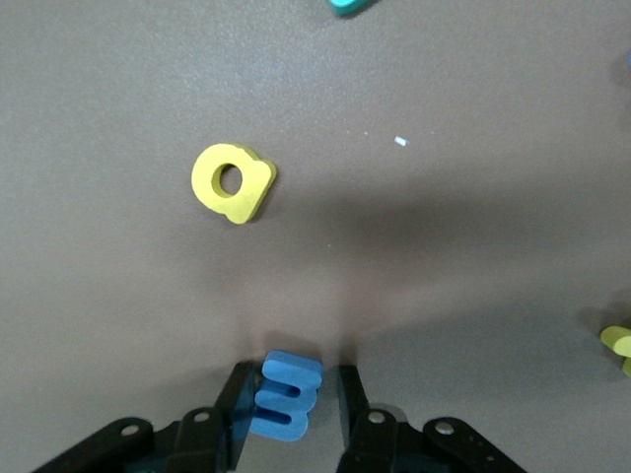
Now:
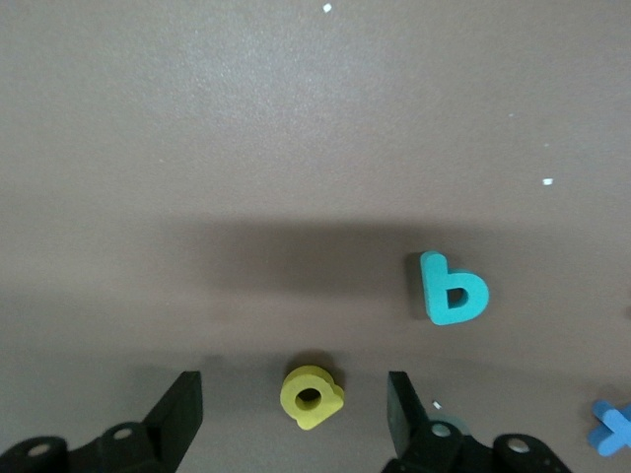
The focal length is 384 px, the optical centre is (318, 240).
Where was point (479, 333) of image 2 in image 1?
[419, 15]
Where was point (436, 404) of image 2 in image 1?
[401, 142]
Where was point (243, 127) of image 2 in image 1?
out of view
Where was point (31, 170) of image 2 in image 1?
out of view
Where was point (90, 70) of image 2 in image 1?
out of view
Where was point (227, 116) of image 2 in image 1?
out of view
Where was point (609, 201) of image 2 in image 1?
out of view
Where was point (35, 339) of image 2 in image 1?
out of view
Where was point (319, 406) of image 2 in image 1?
[247, 188]
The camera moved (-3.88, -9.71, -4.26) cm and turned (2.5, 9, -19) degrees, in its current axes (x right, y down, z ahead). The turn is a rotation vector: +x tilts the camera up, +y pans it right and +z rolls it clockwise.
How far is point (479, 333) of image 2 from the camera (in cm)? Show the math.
Match in image 1: (419, 15)
Lens distortion: small
Corrected for the turn = (419, 15) rotated by (-2.5, -9, 19) degrees = (416, 78)
Parallax in y = 78 - 333 = -255 px
Pixels from centre = 78 - 240 = -162 px
Depth = (focal length × move down - pixels from centre × move ahead) / parallax = (384 × (-9.71) - (-162) × (-4.26)) / (-255) = (-3728.64 - 690.12) / (-255) = -4418.76 / (-255) = 17.3 cm
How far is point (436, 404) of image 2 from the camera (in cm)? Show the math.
Match in image 1: (401, 142)
Lens distortion: small
Corrected for the turn = (401, 142) rotated by (-2.5, -9, 19) degrees = (364, 183)
Parallax in y = 183 - 404 = -221 px
Pixels from centre = 183 - 240 = -57 px
Depth = (focal length × move down - pixels from centre × move ahead) / parallax = (384 × (-9.71) - (-57) × (-4.26)) / (-221) = (-3728.64 - 242.82) / (-221) = -3971.46 / (-221) = 18.0 cm
